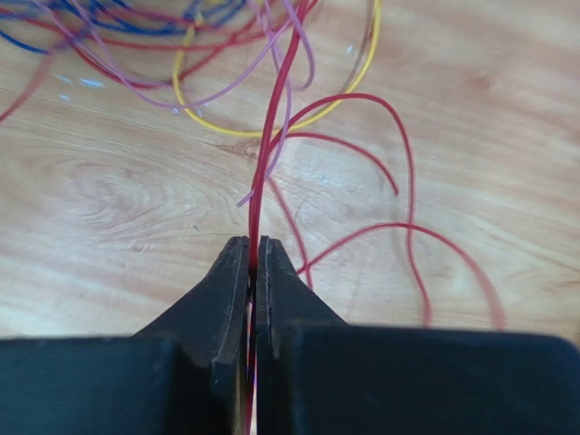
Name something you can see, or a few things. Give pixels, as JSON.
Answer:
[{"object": "red cable", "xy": [279, 96]}]

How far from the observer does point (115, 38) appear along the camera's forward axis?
8.10 inches

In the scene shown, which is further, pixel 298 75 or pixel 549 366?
pixel 298 75

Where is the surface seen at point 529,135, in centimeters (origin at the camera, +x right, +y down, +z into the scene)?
(11.2, -3.9, 23.7)

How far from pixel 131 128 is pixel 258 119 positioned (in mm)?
57

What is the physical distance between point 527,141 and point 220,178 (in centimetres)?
14.4

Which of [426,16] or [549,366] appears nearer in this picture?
[549,366]

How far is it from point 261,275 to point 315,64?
0.136 meters

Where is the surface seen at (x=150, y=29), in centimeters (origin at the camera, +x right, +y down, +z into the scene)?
(-6.1, -8.3, 20.7)

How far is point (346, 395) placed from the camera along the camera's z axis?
0.033 metres

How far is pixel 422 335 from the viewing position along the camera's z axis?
3.6 cm

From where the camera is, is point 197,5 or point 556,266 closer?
point 197,5

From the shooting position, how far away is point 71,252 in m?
0.218

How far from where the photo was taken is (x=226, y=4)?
209 mm

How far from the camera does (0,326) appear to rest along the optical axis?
0.219m

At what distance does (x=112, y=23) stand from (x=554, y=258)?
23.4 centimetres

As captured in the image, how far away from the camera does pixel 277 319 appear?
0.281 feet

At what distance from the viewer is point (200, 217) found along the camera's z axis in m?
0.223
